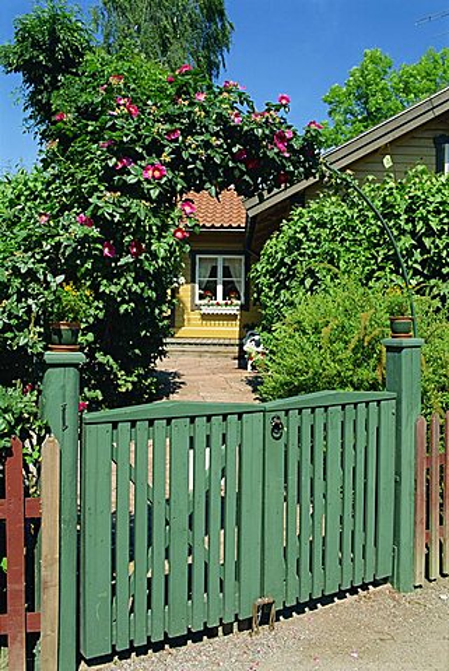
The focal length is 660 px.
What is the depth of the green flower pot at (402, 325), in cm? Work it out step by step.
Endpoints: (390, 327), (413, 327)
Actual span ≈ 14.1 cm
Span in pixels = 413 - 390 = 23 px
Distance = focal length · actual span / span in pixels = 660 · 14.1 / 23 = 404.6 cm
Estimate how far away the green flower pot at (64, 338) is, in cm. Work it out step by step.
Endpoints: (50, 336), (78, 336)
Actual span ≈ 13.2 cm
Span in pixels = 78 - 50 = 28 px
Distance = focal length · actual span / span in pixels = 660 · 13.2 / 28 = 311.1 cm
